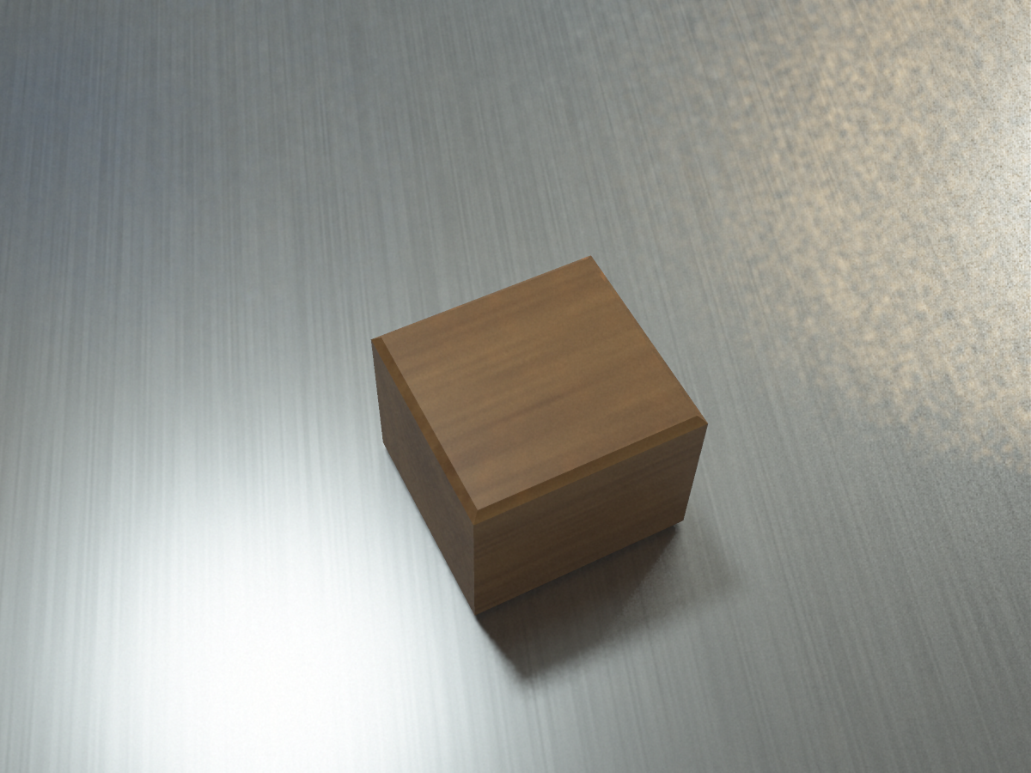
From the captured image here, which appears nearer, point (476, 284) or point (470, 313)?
point (470, 313)

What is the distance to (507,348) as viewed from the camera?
0.694 feet

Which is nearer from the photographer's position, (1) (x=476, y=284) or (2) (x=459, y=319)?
(2) (x=459, y=319)

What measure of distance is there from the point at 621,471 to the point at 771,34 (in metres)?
0.14

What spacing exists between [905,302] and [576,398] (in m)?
0.09

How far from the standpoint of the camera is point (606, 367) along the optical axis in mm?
210

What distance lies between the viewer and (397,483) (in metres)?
0.24

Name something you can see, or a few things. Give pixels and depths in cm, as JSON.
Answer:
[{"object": "block", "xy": [536, 430], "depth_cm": 20.3}]

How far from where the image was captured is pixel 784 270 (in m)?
0.27

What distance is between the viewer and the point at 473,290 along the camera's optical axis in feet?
0.86

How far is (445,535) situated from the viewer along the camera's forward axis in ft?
0.71

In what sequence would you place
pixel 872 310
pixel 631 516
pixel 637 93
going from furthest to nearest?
1. pixel 637 93
2. pixel 872 310
3. pixel 631 516

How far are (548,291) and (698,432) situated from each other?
34mm

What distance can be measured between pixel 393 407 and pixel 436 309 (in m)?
0.04

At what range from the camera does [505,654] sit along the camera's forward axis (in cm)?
21.8

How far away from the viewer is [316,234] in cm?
26.9

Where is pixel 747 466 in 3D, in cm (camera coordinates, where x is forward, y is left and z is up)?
(24.0, -4.2, -1.5)

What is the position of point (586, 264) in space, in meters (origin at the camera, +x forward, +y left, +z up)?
(0.222, -0.012, 0.020)
